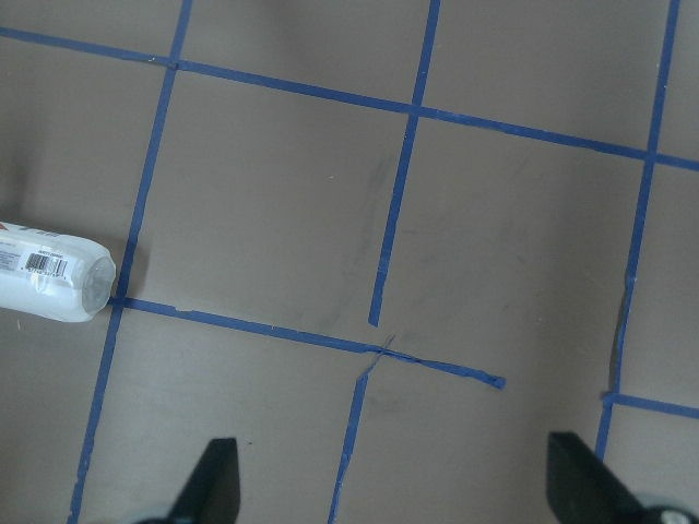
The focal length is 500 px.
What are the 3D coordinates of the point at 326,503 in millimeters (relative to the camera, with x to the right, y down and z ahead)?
(-29, 236, 485)

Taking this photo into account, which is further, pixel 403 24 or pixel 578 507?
pixel 403 24

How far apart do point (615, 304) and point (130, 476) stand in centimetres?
50.0

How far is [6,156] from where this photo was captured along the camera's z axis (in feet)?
1.62

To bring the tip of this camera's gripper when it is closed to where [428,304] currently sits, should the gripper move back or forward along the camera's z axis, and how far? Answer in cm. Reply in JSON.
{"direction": "forward", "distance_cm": 33.3}

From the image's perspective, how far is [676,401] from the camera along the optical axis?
49.0 cm

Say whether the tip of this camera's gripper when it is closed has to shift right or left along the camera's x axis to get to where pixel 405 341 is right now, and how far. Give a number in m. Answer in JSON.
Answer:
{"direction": "right", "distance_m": 0.038}

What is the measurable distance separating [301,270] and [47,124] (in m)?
0.29

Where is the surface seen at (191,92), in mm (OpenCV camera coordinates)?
(-162, -164, 498)

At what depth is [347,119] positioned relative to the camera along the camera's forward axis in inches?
19.64

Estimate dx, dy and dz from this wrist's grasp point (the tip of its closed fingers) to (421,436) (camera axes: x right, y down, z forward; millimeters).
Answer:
(52, 112, 328)

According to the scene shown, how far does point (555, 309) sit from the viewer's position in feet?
1.62

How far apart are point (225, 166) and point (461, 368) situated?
303 millimetres

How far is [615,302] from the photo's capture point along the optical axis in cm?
49.3

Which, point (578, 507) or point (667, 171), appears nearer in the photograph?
point (578, 507)

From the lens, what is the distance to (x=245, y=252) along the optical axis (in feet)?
1.62

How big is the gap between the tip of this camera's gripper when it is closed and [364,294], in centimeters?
33.4

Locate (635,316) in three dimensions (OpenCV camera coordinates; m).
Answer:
(0.273, 0.056, 0.493)

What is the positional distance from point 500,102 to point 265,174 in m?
0.24

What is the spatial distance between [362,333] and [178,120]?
0.906 feet

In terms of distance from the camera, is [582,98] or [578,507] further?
[582,98]

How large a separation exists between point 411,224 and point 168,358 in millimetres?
269

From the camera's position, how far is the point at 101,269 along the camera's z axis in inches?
17.97

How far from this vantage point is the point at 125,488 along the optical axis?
0.48 metres

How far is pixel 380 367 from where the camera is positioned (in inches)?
19.29
